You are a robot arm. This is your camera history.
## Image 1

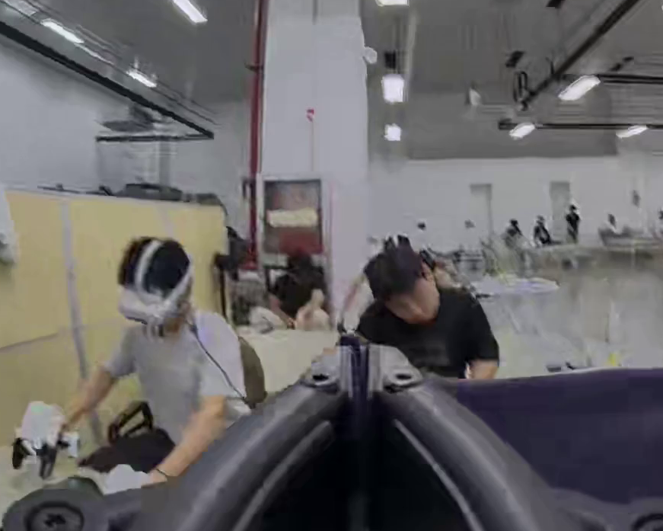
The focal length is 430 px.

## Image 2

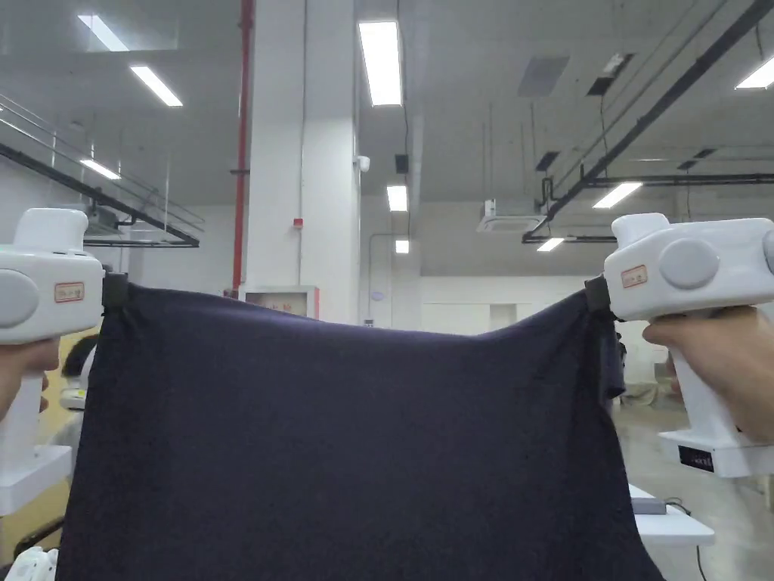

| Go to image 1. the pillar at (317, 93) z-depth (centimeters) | 407 |
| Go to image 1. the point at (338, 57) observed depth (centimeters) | 402 |
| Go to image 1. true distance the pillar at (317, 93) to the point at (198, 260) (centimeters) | 206 |
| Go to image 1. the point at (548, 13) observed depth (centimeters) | 653 |
